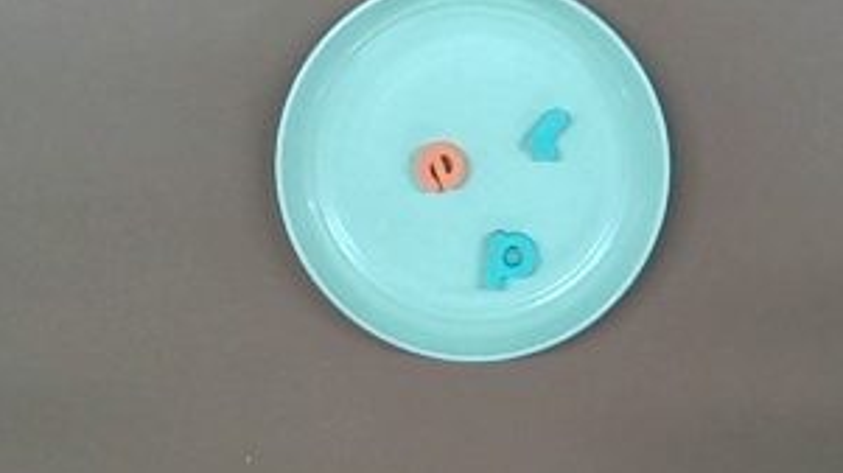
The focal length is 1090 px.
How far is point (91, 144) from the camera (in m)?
0.578
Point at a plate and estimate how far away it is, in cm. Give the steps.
Location: (471, 141)
Endpoints: (275, 166), (667, 166)
Apparent size = 667 - 275 = 392 px
Physical size: about 19.8 cm
Depth = focal length * physical size / apparent size = 1090 * 19.8 / 392 = 55.1 cm
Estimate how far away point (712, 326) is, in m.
0.582
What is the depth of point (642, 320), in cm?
58.4
